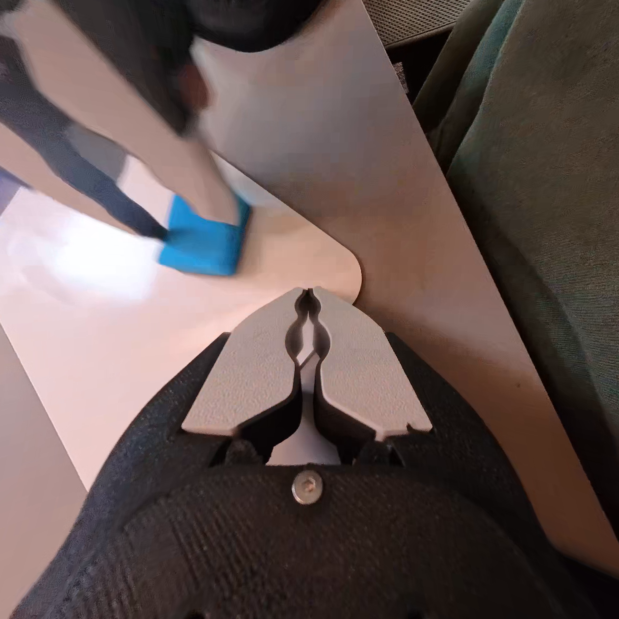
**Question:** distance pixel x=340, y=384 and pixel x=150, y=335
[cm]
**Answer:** My estimate is 15.8 cm.

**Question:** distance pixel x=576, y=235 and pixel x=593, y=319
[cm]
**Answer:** My estimate is 3.1 cm.

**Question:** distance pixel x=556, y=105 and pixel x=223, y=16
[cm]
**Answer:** My estimate is 21.9 cm.

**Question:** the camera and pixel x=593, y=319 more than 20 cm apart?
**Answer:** No

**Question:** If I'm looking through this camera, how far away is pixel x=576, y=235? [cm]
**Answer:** Its depth is about 9.4 cm.

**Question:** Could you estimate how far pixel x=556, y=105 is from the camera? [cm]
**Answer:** Depth: 9.4 cm.

